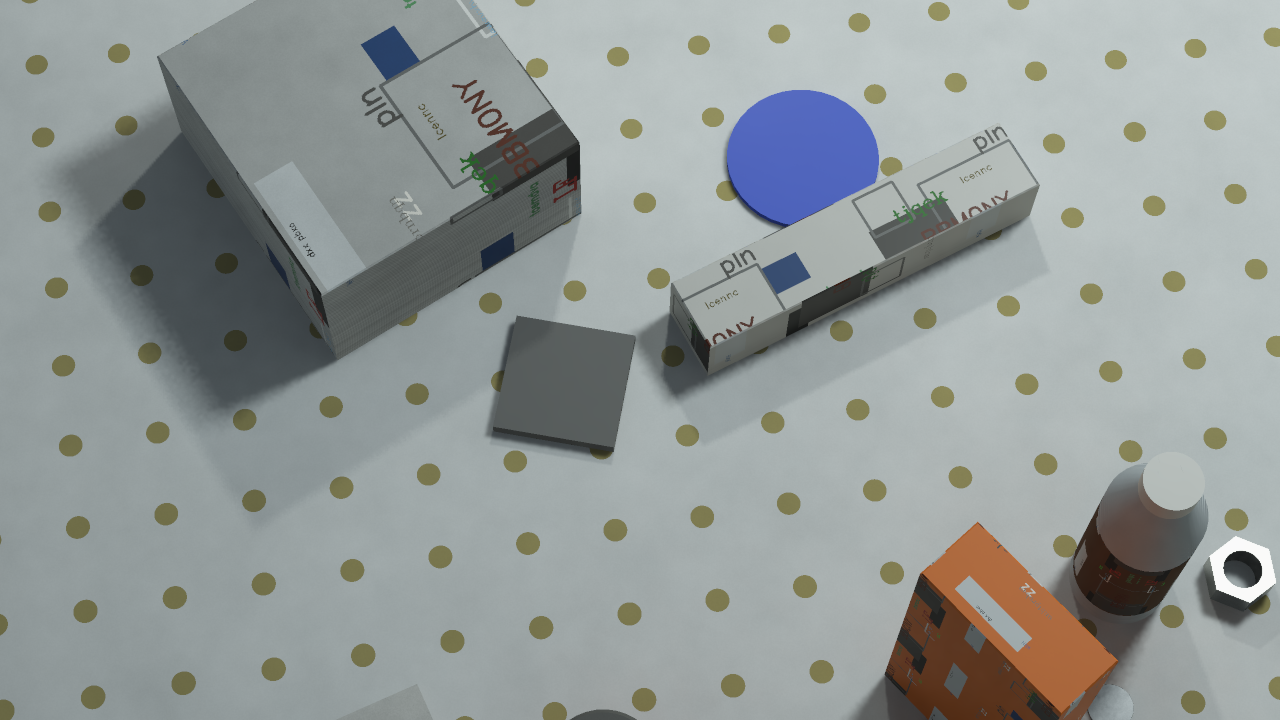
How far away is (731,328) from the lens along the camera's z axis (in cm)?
142.7

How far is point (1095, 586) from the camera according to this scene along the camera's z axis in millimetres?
1377

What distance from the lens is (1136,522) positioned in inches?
51.14

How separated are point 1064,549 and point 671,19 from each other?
0.39 metres

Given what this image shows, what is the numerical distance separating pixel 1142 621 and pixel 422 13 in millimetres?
506

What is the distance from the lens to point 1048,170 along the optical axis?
4.954 feet

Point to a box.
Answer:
(374, 149)

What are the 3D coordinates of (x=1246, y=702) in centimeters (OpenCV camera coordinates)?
(31.8, 18.0, 139.3)

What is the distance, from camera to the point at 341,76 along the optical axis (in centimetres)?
142.7

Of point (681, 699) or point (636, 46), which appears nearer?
point (681, 699)

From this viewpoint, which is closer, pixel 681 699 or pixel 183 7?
pixel 681 699

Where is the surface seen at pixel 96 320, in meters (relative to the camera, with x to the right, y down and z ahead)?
(-0.301, -0.022, 1.469)

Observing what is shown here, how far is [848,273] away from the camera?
4.724ft

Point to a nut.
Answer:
(1248,557)

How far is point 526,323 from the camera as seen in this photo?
4.800 ft

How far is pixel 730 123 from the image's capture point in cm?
151.9

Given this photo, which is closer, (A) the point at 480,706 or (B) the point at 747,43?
(A) the point at 480,706

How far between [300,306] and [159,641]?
203mm

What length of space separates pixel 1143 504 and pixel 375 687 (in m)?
0.41
